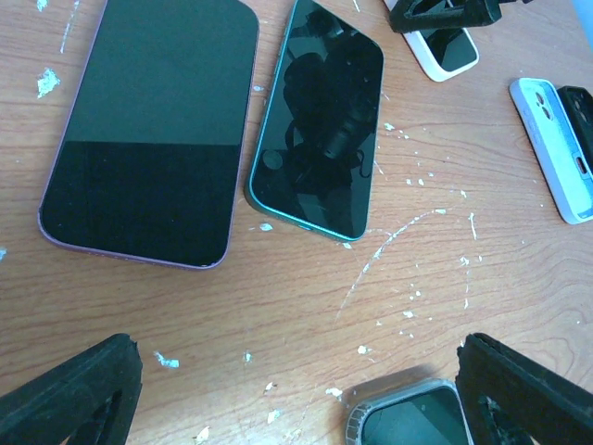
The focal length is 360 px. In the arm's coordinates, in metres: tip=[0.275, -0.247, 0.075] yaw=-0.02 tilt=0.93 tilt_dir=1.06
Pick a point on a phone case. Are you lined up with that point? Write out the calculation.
Phone case: pixel (557, 147)
Spot straight below the gripper: (213, 356)
Offset right in the image ≈ 0.345 m
Offset up in the image ≈ 0.201 m
Image right, in the arm's axes = (cos(yaw), sin(yaw)) = (cos(-0.02), sin(-0.02)) = (1.000, -0.020)
Image up, in the arm's axes = (-sin(yaw), cos(yaw)) = (0.020, 1.000)
Move = offset right * image right + offset up * image up = 0.345 * (1.000, -0.020) + 0.201 * (0.020, 1.000) = (0.349, 0.194) m
New position = tip + move = (0.275, -0.247) + (0.349, 0.194) = (0.624, -0.053) m
Length of the move = sqrt(0.349^2 + 0.194^2) = 0.399 m
Lined up (within 0.02 m)? 0.399 >= 0.02, so no
